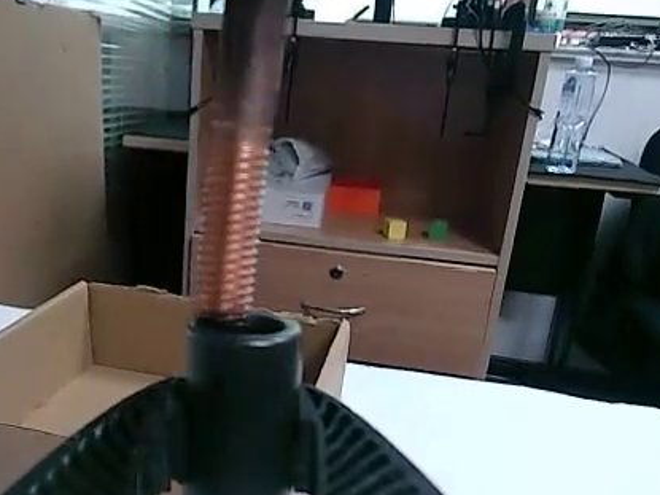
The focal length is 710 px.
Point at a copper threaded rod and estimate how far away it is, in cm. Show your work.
Position in the image: (239, 112)
Edge pixels: (205, 142), (268, 150)
Apparent size = sqrt((268 - 205)^2 + (150 - 142)^2) = 64 px
Actual size ≈ 1.0 cm
Depth = focal length * actual size / apparent size = 710 * 1.0 / 64 = 11.1 cm
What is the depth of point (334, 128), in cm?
147.7
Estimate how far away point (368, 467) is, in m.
0.107
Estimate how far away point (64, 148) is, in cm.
149.5
